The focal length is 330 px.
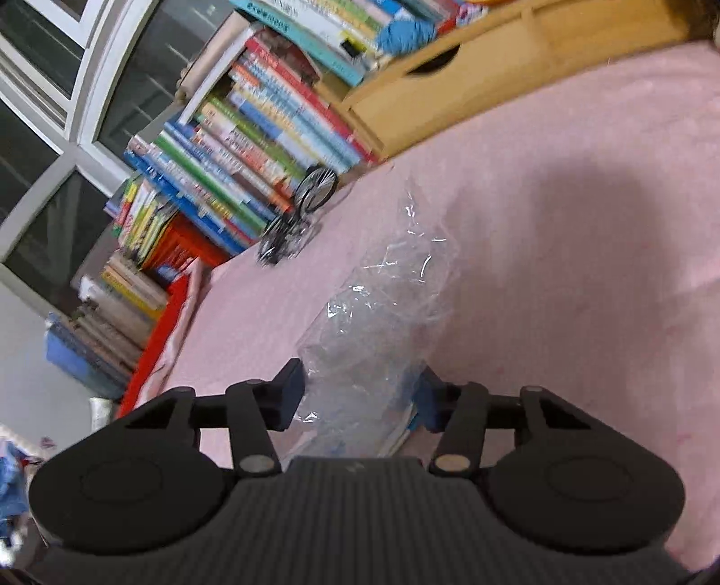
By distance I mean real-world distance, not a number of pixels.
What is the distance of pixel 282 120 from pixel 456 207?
334 millimetres

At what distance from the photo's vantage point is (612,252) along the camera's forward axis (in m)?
0.137

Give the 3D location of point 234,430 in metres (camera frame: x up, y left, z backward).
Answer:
(-0.032, 0.028, -0.068)

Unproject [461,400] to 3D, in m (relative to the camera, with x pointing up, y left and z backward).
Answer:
(-0.030, -0.028, -0.084)

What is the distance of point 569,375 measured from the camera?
12.5 centimetres

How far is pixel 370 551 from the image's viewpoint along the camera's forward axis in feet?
0.119

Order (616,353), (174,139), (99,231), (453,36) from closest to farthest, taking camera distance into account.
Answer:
(616,353)
(453,36)
(174,139)
(99,231)

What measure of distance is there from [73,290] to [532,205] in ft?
3.300

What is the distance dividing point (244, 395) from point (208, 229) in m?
0.578

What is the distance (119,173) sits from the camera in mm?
791

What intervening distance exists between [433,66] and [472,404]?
37.6cm

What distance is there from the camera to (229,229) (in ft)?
1.935

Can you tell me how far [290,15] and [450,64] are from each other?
0.218 meters

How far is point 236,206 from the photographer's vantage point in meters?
0.569

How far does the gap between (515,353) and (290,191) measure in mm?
478

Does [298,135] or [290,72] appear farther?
[298,135]

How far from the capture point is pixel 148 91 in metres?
0.658

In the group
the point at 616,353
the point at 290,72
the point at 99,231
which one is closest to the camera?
the point at 616,353

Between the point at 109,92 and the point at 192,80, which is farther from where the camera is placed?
the point at 109,92

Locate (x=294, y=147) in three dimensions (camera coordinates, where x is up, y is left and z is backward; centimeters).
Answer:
(22.1, 9.7, -48.9)

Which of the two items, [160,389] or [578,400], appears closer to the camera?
[578,400]

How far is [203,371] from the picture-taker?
402 millimetres

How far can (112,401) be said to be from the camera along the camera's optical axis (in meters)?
0.522
